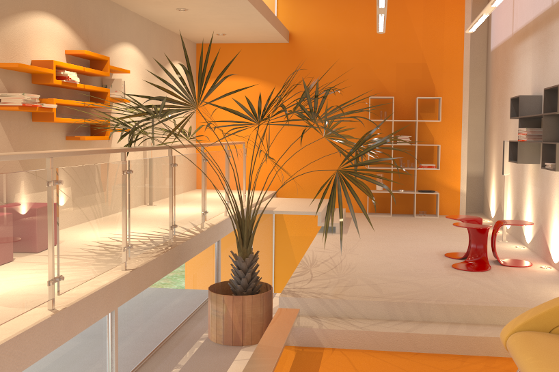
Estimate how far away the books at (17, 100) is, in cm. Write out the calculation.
Edge pixels: (0, 99), (39, 99)
Real size ≈ 33.7 cm
Size in pixels = 39 - 0 = 39 px
Focal length ≈ 610 px
Distance from the camera = focal length * real size / size in pixels = 610 * 33.7 / 39 = 527.1 cm
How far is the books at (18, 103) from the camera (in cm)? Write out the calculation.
Edge pixels: (0, 103), (39, 103)
Real size ≈ 34.6 cm
Size in pixels = 39 - 0 = 39 px
Distance from the camera = focal length * real size / size in pixels = 610 * 34.6 / 39 = 541.2 cm
